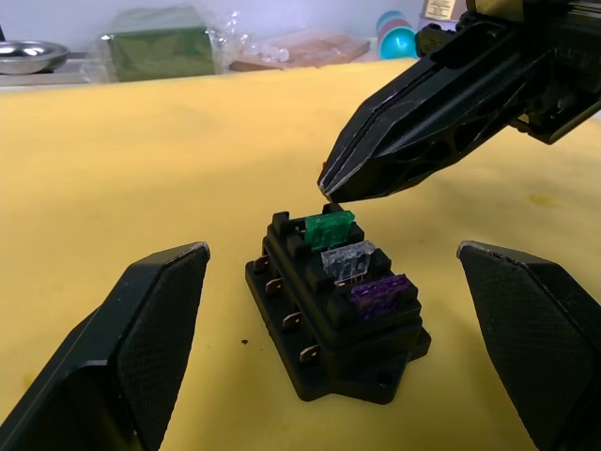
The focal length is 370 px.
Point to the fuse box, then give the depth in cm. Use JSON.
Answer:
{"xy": [333, 311], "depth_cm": 10.9}

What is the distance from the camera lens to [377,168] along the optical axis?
11.3 cm

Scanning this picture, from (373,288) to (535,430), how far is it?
0.166 ft

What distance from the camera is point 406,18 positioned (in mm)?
639

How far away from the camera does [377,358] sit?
0.119 meters

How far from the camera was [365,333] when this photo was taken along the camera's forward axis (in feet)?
0.366

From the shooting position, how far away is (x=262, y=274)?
15.0cm

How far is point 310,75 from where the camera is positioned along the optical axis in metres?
0.447

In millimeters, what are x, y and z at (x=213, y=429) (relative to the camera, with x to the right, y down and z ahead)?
(-26, 61, 109)

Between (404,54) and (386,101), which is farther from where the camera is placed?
(404,54)

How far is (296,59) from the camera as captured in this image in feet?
1.649

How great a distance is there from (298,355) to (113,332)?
0.071 meters

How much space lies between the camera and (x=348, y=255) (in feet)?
0.398

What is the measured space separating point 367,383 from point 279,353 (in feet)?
0.108

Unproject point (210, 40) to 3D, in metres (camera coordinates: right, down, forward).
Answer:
(-0.098, -0.197, 0.396)

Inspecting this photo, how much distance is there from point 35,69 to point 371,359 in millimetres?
501

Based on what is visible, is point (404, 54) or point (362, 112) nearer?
point (362, 112)

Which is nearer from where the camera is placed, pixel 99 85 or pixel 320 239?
pixel 320 239
